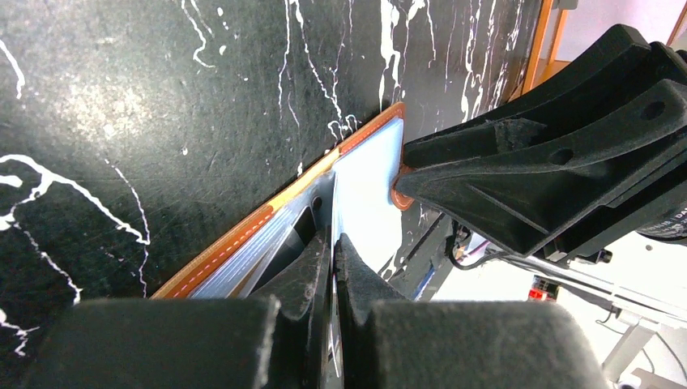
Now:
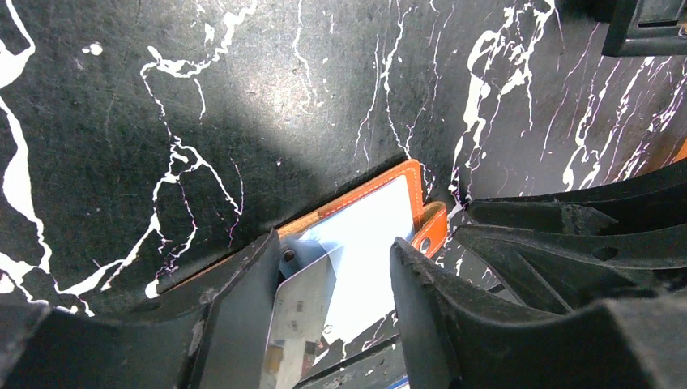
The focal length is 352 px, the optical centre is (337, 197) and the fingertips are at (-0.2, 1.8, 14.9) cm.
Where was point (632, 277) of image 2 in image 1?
[591, 172]
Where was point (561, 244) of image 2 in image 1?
[514, 162]
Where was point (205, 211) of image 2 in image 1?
[86, 259]
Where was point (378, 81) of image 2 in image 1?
[288, 9]
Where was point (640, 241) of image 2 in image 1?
[590, 134]
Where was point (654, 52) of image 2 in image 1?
out of view
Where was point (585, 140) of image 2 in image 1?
[471, 65]
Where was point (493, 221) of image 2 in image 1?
[430, 161]
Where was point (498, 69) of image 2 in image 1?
out of view
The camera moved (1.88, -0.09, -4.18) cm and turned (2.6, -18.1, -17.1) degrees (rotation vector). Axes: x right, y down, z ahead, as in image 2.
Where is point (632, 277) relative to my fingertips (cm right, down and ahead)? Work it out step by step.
Match in image 1: (591, 172)
Lens distortion: small
Without the rotation = (591, 172) rotated by (-2.6, 18.1, 17.1) degrees = (811, 307)
Shift in x = 811 - 632 = 179 px
Pixels from centre = 811 - 337 = 474 px
Depth = (focal length * move right - pixels from centre * move ahead) / shift = (352 * 1.88 - 474 * (-4.18)) / 179 = (661.76 - (-1981.32)) / 179 = 2643.08 / 179 = 14.8 cm
Right of the camera ~ 12.7 cm
Down from the camera ~ 3.4 cm
Offset = (right, down, depth) - fingertips = (12.7, 3.4, 14.8) - (-0.2, 1.8, 14.9) = (12.9, 1.6, -0.1) cm
Would the fingertips close on that exact spot? no
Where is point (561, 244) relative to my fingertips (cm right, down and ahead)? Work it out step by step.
Match in image 1: (514, 162)
Lens distortion: small
Without the rotation = (514, 162) rotated by (-2.6, 18.1, 17.1) degrees = (686, 258)
Shift in x = 686 - 561 = 125 px
Pixels from centre = 686 - 337 = 349 px
Depth = (focal length * move right - pixels from centre * move ahead) / shift = (352 * 1.88 - 349 * (-4.18)) / 125 = (661.76 - (-1458.82)) / 125 = 2120.58 / 125 = 17.0 cm
Right of the camera ~ 11.0 cm
Down from the camera ~ 2.3 cm
Offset = (right, down, depth) - fingertips = (11.0, 2.3, 17.0) - (-0.2, 1.8, 14.9) = (11.2, 0.5, 2.1) cm
Would the fingertips close on that exact spot? no
